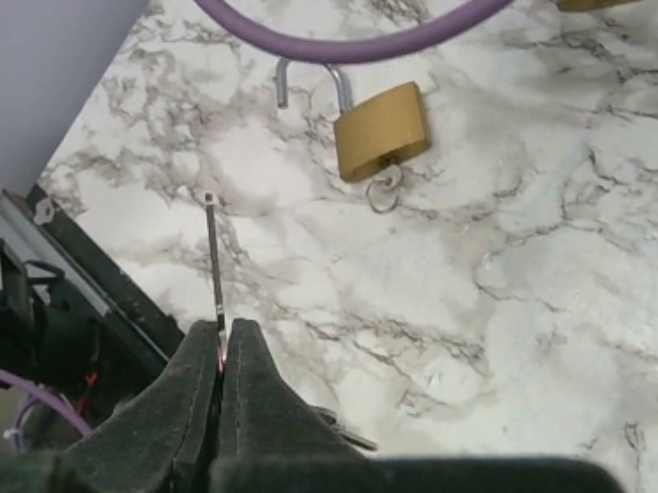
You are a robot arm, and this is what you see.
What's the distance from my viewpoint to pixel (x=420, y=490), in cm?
3.4 centimetres
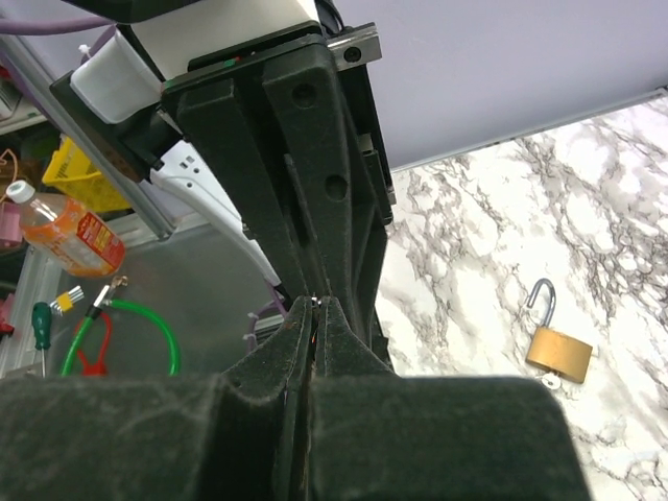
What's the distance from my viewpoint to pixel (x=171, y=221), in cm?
77.0 centimetres
